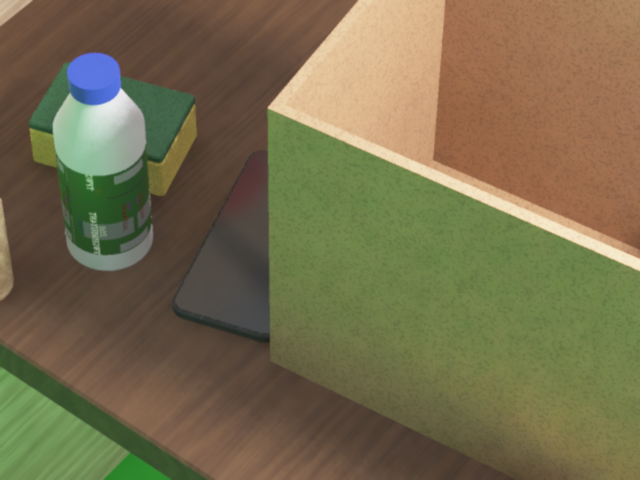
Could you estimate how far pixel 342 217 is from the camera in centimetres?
114.6

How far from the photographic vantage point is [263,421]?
1.254 metres

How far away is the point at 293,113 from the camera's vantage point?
43.82 inches

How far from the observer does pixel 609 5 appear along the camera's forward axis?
1.210 m

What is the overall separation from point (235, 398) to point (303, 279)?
10.2 cm

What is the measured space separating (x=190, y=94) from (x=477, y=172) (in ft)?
0.632

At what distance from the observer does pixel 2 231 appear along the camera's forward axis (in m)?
1.274

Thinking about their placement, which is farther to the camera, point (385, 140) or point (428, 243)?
point (385, 140)

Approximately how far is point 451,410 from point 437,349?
0.167 feet

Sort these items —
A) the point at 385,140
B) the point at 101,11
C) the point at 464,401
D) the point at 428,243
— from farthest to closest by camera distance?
1. the point at 101,11
2. the point at 385,140
3. the point at 464,401
4. the point at 428,243

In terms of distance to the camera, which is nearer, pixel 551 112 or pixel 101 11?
pixel 551 112

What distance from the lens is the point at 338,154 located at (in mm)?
1110

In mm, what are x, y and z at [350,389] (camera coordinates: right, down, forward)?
(18, 89, 1257)

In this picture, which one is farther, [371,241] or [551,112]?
[551,112]

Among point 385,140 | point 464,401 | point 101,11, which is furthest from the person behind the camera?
point 101,11

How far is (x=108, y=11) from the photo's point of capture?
4.853 feet

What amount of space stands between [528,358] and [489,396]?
5.2 cm

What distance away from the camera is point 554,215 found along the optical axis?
4.453 feet

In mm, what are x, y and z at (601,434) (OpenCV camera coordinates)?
(153, 106, 1155)

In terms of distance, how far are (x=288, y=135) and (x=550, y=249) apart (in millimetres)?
155

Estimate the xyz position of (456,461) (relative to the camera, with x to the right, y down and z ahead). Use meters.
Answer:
(0.080, 0.129, 1.237)

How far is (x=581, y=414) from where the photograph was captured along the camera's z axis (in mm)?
1153

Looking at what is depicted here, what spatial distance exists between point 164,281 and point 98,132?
124 millimetres
